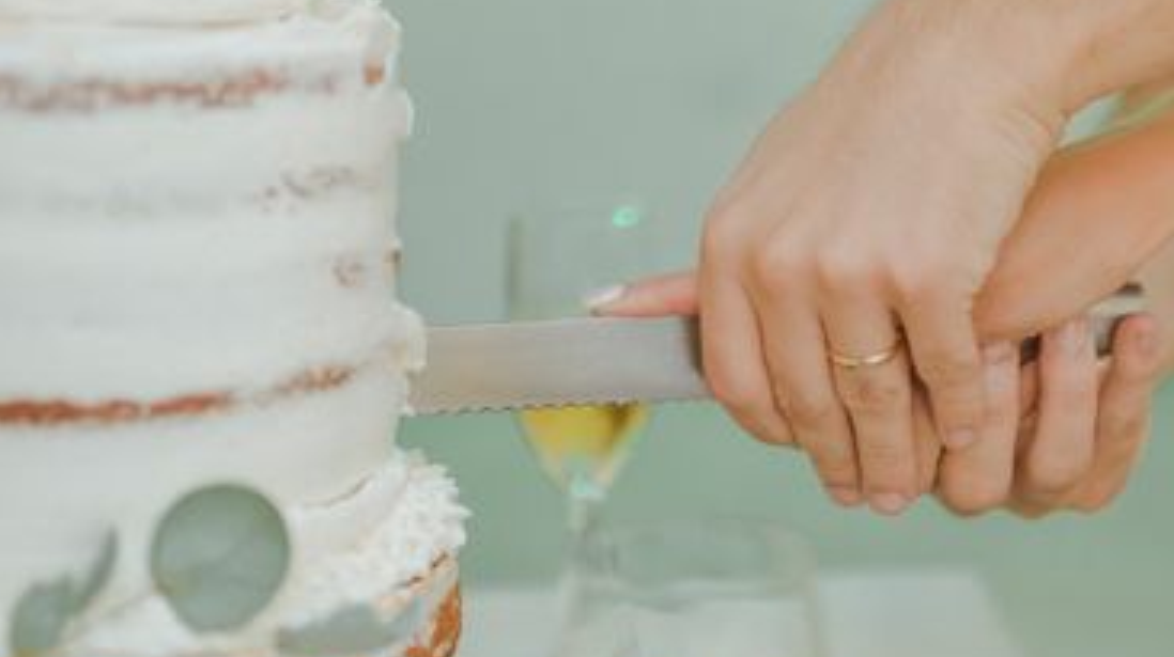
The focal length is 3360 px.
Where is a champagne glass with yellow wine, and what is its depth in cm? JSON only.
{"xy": [569, 290], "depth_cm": 139.1}
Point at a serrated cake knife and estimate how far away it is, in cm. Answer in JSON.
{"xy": [598, 360], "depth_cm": 107.7}
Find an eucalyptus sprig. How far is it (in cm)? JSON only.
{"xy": [194, 584], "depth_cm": 90.2}
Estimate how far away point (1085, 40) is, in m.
1.02
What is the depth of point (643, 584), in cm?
89.0
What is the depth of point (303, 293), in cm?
95.0
